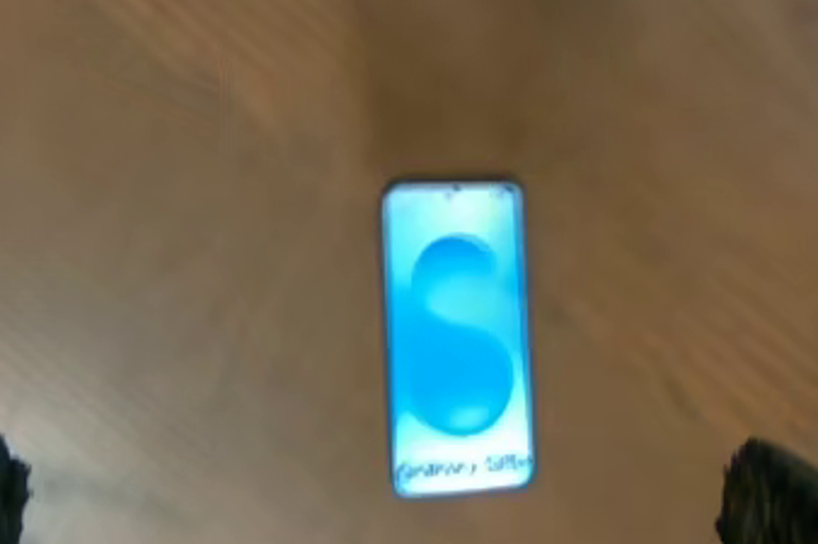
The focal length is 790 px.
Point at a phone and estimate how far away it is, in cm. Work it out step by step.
Position in the image: (456, 274)
Edge pixels: (452, 183), (463, 492)
Size in the image = √((463 - 452)² + (492 - 183)²) = 309 px
Physical size ≈ 15.7 cm
Depth = focal length · physical size / size in the image = 790 · 15.7 / 309 = 40.1 cm
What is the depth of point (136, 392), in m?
0.376
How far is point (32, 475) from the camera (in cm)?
36.3
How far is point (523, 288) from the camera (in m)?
0.416
